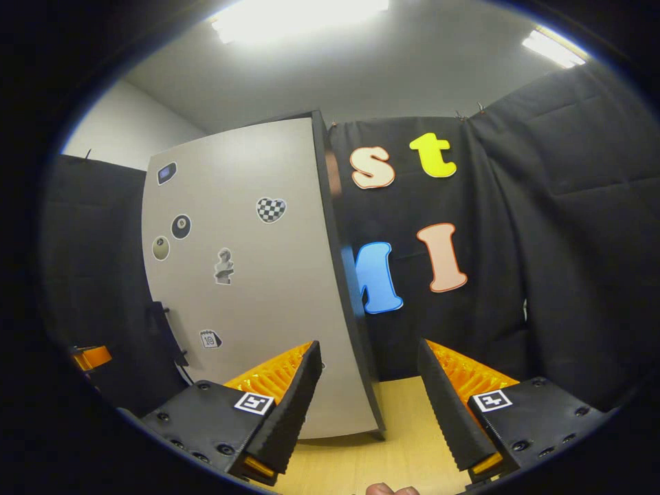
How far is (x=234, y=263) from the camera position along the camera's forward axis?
1.066 feet

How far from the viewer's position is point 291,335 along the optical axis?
313mm

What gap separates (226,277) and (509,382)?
14.37 inches

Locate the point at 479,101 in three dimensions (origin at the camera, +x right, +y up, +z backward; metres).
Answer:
(0.687, 0.850, -0.659)

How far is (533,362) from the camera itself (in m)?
0.449

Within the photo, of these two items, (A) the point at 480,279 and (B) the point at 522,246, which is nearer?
(B) the point at 522,246

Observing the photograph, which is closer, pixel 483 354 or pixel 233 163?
pixel 233 163

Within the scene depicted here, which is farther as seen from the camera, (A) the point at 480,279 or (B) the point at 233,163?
(A) the point at 480,279

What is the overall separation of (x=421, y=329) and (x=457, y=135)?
1.015m

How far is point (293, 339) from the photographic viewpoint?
1.023 feet

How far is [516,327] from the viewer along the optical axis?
22.44 inches

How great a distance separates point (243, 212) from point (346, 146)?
709mm

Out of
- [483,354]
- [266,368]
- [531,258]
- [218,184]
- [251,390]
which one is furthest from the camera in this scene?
[483,354]

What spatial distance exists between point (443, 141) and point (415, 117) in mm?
208

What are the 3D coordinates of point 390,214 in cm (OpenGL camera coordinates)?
(22.9, 14.3, -80.5)

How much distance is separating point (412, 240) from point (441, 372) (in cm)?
75.4

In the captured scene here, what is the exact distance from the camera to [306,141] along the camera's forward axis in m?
0.337

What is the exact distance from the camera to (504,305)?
24.17 inches

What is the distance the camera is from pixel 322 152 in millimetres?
333

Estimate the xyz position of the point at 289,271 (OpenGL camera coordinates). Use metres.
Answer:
(-0.060, -0.040, -0.321)

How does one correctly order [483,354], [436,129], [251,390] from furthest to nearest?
[436,129], [483,354], [251,390]

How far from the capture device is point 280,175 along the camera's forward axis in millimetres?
333

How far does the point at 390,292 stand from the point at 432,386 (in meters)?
0.714
